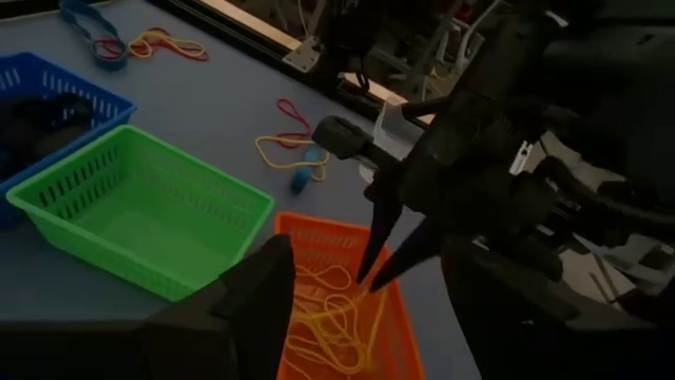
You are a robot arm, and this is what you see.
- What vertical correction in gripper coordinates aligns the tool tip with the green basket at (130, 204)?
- down by 0.060 metres
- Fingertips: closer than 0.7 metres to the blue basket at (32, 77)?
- yep
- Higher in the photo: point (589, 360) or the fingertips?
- the fingertips
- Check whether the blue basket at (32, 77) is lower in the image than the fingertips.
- nope
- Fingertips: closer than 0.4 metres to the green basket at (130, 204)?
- yep
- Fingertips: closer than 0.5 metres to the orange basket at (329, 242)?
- yep
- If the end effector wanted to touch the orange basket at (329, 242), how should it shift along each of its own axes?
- left by 0.021 metres, down by 0.101 metres and forward by 0.196 metres
